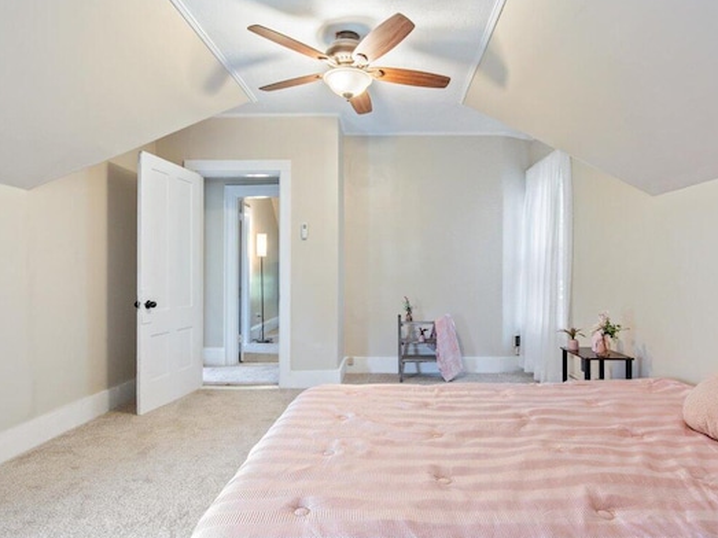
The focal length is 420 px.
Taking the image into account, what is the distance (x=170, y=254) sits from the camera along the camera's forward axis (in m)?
3.71

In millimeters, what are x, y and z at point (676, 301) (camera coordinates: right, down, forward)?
(1786, 182, 2268)

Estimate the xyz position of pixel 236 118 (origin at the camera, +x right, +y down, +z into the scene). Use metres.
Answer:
(-1.18, -1.46, 4.13)

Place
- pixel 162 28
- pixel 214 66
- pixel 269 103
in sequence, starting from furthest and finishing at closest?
pixel 269 103, pixel 214 66, pixel 162 28

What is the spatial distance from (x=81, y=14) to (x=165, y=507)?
7.53 ft

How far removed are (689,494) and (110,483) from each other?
257 cm

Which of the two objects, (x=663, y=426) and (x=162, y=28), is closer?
(x=663, y=426)

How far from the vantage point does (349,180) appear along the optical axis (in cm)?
461

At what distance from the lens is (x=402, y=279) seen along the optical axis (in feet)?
15.0

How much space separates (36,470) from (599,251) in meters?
3.91

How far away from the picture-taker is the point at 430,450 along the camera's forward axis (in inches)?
52.6

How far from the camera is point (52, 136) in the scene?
2439 mm

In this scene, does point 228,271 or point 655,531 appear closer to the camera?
point 655,531

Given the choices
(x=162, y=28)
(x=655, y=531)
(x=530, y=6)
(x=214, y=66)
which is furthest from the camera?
(x=214, y=66)

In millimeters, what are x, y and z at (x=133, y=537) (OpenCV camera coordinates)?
(-952, 1141, 1826)

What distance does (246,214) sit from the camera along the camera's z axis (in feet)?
18.8

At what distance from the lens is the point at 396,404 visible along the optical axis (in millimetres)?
1790

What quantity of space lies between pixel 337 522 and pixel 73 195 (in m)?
3.21

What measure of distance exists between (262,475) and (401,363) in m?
3.15

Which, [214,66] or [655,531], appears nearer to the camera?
[655,531]

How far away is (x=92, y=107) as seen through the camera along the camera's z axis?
2.43m

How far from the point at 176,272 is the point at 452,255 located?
2.75m

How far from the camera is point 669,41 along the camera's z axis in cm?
152
